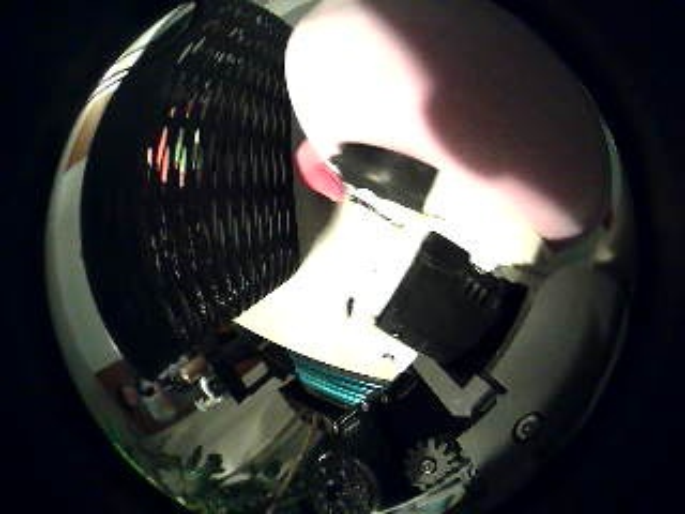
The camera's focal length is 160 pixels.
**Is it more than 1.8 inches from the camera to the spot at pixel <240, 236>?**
yes

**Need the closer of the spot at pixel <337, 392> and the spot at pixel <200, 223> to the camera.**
spot at pixel <200, 223>

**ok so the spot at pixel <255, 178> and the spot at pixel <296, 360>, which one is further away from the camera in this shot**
spot at pixel <296, 360>

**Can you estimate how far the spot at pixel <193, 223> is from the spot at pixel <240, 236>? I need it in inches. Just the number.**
1.1

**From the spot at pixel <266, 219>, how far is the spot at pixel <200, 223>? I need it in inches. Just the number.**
1.8

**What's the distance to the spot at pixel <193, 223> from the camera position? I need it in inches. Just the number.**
2.4

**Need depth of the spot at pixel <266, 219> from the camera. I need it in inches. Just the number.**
4.0

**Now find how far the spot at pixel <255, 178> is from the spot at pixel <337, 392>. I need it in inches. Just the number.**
14.9

